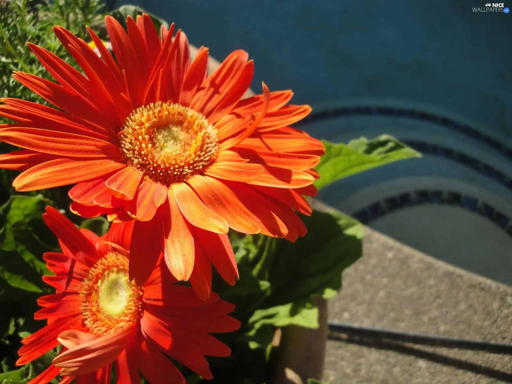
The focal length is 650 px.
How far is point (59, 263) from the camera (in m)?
0.18
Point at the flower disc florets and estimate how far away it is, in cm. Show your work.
Location: (169, 142)
Edges: (120, 136), (218, 148)
Span in pixels = √((218 - 120)² + (148 - 136)²) = 99 px
Actual span ≈ 3.1 cm
Distance = focal length · actual span / span in pixels = 650 · 3.1 / 99 = 20.4 cm
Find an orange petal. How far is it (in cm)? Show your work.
Location: (63, 173)
Edges: (12, 182), (123, 164)
Span in pixels = √((123 - 12)² + (182 - 164)²) = 112 px
Actual span ≈ 2.9 cm
Distance = focal length · actual span / span in pixels = 650 · 2.9 / 112 = 16.8 cm
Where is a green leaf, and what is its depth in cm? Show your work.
Location: (359, 157)
Edges: (315, 168), (412, 149)
Span in pixels = √((412 - 315)² + (168 - 149)²) = 99 px
Actual span ≈ 3.6 cm
Distance = focal length · actual span / span in pixels = 650 · 3.6 / 99 = 23.6 cm
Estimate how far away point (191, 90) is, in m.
0.21
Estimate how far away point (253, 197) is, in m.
0.18
